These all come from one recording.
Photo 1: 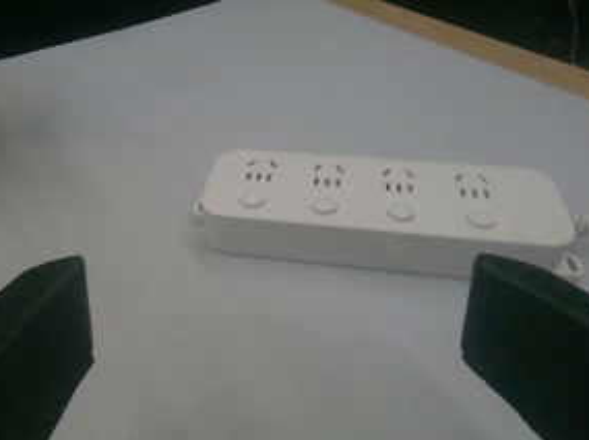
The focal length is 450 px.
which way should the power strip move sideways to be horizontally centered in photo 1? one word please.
left

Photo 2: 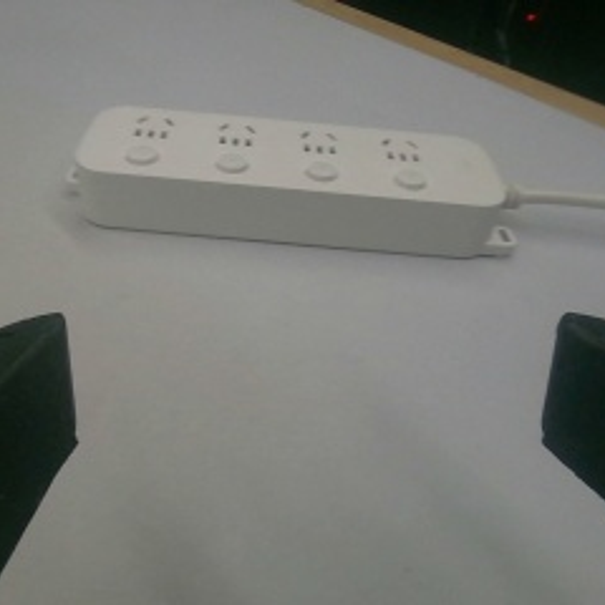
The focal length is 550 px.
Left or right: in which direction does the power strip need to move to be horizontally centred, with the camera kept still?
right

